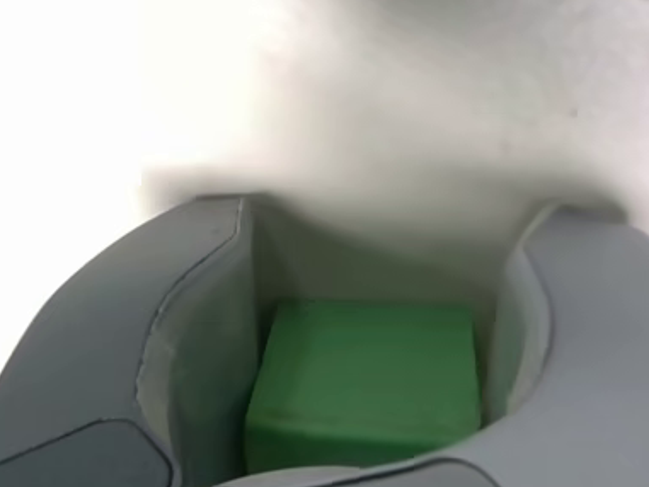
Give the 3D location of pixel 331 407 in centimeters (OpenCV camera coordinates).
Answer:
(0.1, 2.8, 11.4)

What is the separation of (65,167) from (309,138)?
2.05 inches

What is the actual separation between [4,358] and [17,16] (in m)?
0.091

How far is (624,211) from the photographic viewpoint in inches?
4.98

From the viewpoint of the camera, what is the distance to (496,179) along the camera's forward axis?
0.126 m

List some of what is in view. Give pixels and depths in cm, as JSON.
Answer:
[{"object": "solid green cube", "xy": [365, 378], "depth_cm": 12.1}]

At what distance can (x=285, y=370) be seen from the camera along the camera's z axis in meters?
0.122

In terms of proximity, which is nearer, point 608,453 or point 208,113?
point 608,453

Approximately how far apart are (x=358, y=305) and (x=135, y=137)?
0.057m

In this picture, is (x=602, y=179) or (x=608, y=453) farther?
(x=602, y=179)

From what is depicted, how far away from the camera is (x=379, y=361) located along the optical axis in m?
0.124

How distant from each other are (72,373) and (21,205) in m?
0.076

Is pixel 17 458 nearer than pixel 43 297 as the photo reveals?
Yes

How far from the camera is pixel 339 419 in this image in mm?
112

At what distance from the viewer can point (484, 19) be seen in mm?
112

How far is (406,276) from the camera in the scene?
0.457 feet

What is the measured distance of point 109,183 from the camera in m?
0.136

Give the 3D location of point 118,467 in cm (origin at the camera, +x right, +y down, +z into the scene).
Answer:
(-2.2, 2.4, 6.7)
